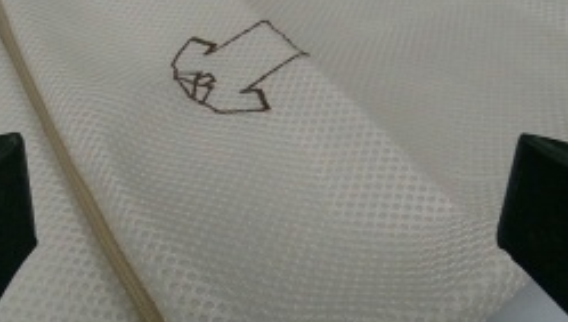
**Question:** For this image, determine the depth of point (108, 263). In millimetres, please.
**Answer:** 164 mm

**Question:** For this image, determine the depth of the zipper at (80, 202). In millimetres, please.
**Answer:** 176 mm

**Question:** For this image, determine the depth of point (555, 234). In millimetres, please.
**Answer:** 88 mm

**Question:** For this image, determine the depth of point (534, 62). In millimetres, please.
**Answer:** 260 mm

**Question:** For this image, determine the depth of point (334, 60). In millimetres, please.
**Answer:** 252 mm

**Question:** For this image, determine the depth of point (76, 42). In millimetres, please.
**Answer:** 234 mm

